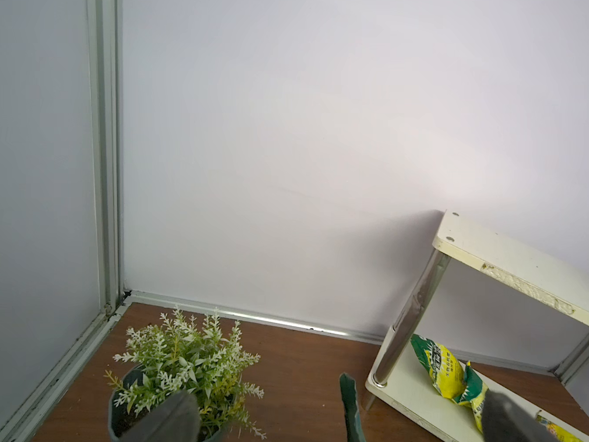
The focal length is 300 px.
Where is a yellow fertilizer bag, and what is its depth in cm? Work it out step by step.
Location: (458, 384)
Opposite edges: (439, 392), (463, 366)
Apparent size = sqrt((463 - 439)**2 + (392 - 366)**2) = 35 px
True size ~ 6.5 cm
Depth = focal length * true size / apparent size = 300 * 6.5 / 35 = 55.7 cm
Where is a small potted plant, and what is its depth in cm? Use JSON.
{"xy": [186, 358], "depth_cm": 34.1}
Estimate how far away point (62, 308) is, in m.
0.458
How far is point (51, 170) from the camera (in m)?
0.387
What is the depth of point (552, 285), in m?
0.408
